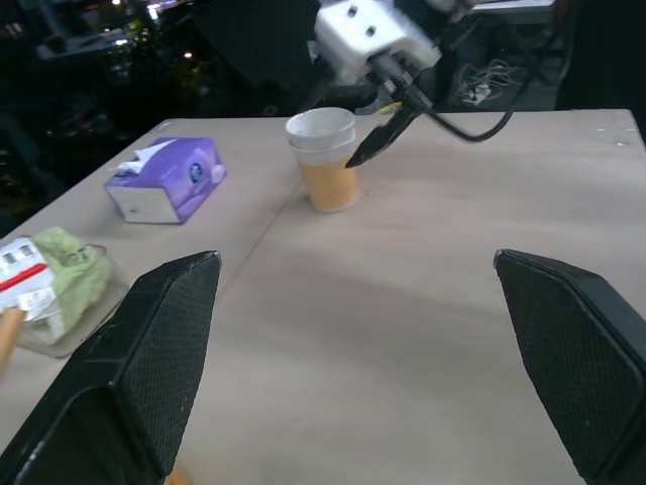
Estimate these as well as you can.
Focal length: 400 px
Say which is more distant from the camera: the cup at pixel (325, 163) or pixel (295, 389). Format: JSON
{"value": "cup at pixel (325, 163)"}

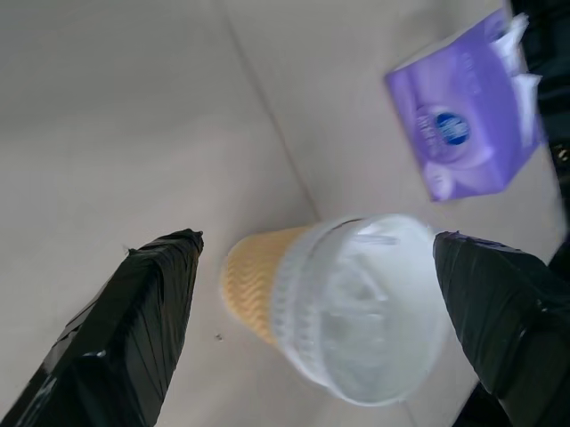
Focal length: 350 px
Say which is more distant from the camera: pixel (334, 82) or pixel (165, 326). Format: JSON
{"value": "pixel (334, 82)"}

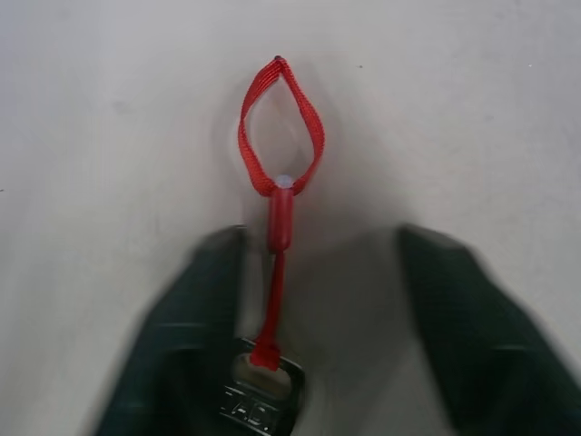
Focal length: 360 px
Say which is more distant from the camera: pixel (189, 120) or pixel (359, 389). Format: JSON
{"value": "pixel (189, 120)"}

